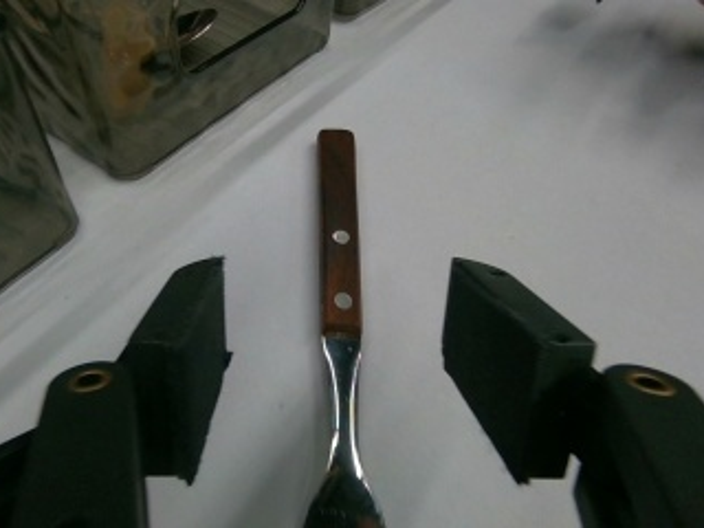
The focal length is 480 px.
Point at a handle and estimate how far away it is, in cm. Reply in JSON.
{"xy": [342, 306], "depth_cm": 15.4}
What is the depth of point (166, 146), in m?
0.193
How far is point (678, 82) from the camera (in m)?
0.268
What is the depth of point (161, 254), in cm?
17.1
